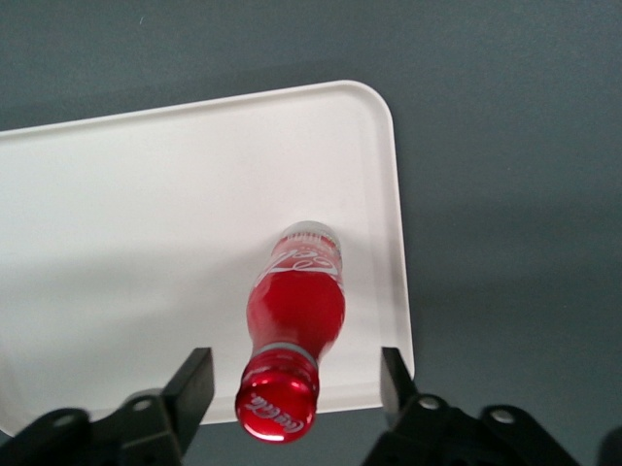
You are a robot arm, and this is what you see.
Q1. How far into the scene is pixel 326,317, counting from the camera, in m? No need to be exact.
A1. Approx. 0.17 m.

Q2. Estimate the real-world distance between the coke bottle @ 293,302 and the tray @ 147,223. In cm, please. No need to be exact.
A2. Approx. 18 cm.

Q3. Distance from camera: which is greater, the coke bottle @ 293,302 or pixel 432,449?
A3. The coke bottle @ 293,302.

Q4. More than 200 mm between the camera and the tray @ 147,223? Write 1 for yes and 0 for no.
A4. 1

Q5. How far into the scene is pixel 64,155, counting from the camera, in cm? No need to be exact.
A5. Approx. 29 cm.

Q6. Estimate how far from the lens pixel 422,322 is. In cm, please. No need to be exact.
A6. Approx. 32 cm.

